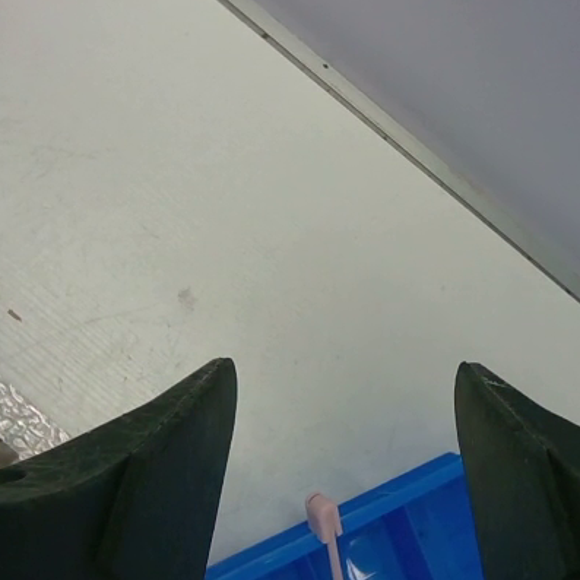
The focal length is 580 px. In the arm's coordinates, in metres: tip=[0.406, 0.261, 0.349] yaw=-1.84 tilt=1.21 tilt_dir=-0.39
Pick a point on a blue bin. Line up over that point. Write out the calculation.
Blue bin: at (408, 550)
Going straight down, the gripper lands at: (216, 452)
Offset right in the image ≈ 0.158 m
Offset up in the image ≈ -0.076 m
Image right, in the arm's axes = (cos(yaw), sin(yaw)) = (cos(-1.84), sin(-1.84)) = (-0.266, -0.964)
Image up, in the arm's axes = (-sin(yaw), cos(yaw)) = (0.964, -0.266)
Move = offset right × image right + offset up × image up = 0.158 × (-0.266, -0.964) + (-0.076) × (0.964, -0.266) = (-0.115, -0.132) m
Goal = tip + move = (0.406, 0.261) + (-0.115, -0.132) = (0.291, 0.129) m
Length of the move = √((-0.115)² + (-0.132)²) = 0.175 m
Lined up before the move (within 0.02 m)? 0.175 ≥ 0.02, so no
